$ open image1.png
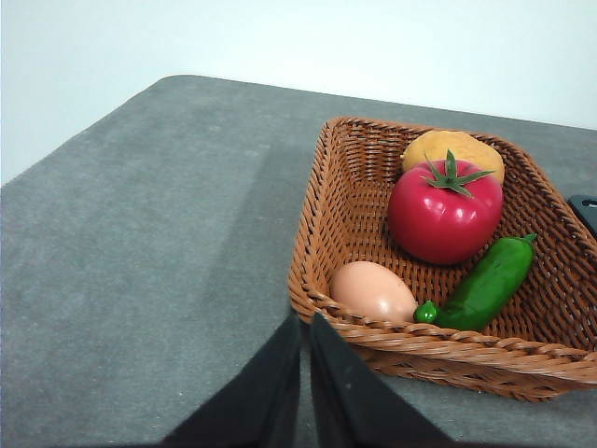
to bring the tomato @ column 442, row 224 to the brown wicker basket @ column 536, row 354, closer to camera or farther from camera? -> closer
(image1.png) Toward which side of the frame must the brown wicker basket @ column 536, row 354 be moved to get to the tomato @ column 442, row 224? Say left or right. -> left
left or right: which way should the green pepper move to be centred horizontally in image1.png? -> left
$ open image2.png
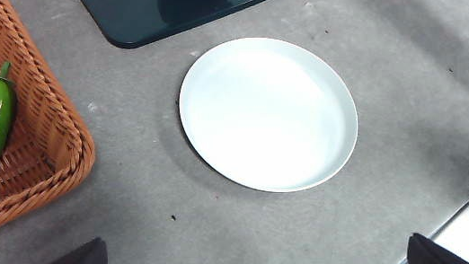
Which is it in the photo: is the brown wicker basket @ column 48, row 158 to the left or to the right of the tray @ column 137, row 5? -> left
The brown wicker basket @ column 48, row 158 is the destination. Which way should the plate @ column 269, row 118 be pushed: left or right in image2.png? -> left
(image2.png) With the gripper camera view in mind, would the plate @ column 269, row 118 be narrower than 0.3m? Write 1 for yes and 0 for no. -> 1
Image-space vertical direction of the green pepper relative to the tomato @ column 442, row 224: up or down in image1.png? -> down
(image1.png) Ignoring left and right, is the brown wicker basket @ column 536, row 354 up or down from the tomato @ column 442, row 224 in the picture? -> down
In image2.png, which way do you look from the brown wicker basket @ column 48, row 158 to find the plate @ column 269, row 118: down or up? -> up
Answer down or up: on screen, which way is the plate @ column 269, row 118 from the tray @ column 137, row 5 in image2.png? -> down
